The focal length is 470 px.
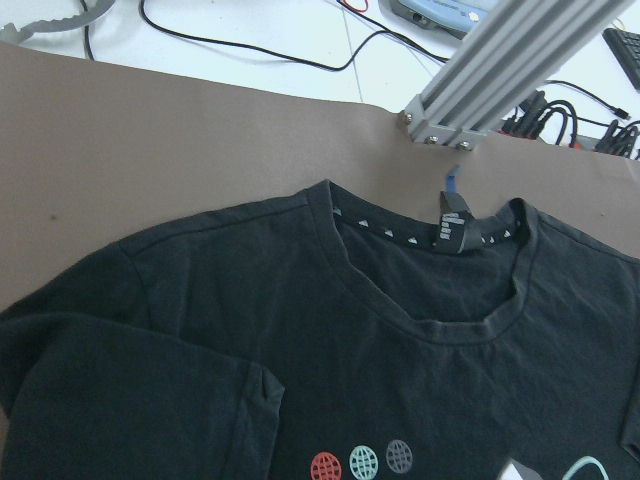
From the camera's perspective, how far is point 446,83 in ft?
1.128

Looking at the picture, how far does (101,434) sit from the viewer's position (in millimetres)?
215

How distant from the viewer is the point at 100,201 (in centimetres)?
26.6

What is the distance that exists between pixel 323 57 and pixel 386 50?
0.103 metres

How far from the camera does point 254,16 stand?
54.0cm

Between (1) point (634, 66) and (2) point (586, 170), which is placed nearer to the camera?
(2) point (586, 170)

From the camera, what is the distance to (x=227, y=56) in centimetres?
49.6

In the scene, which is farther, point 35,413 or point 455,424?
point 455,424

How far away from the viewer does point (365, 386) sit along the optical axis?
0.278 meters

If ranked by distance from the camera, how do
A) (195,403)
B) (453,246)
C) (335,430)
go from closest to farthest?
(195,403), (335,430), (453,246)

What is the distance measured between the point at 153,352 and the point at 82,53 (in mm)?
330

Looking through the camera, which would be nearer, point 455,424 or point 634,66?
point 455,424

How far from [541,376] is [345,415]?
160 mm

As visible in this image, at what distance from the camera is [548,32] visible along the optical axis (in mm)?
291

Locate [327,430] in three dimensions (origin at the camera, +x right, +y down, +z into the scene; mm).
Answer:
(4, 104, 258)

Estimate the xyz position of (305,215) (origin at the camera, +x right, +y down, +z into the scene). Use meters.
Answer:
(-0.010, -0.018, 0.310)

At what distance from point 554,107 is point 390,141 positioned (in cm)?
31.4

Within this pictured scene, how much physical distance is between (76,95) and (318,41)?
35.1cm

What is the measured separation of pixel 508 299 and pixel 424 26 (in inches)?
18.33

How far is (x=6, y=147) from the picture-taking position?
257 mm

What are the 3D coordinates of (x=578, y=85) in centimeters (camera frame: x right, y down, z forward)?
(42.8, -26.1, 77.0)

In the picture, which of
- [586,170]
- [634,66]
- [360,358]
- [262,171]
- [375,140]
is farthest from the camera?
[634,66]

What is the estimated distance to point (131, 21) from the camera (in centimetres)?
46.5
